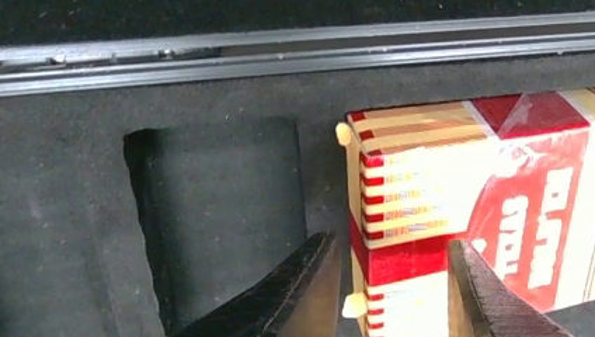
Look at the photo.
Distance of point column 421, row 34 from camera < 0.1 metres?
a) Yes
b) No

b

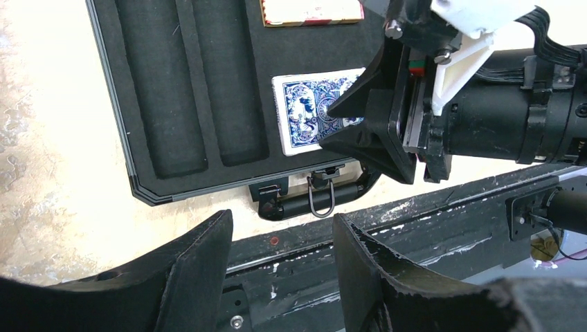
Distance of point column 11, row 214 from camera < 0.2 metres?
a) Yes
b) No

b

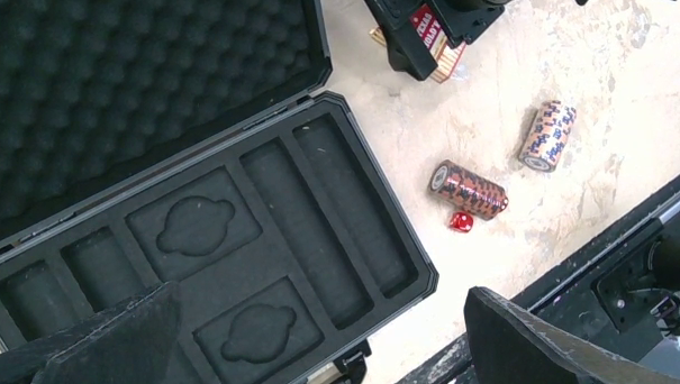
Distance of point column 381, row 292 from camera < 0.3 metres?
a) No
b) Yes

a

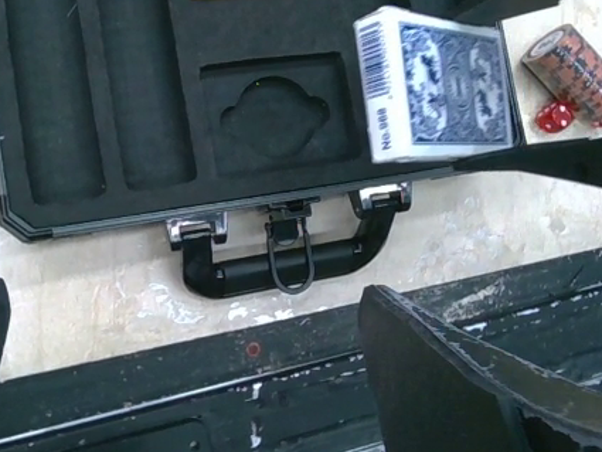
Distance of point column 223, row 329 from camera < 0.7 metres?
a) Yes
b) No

a

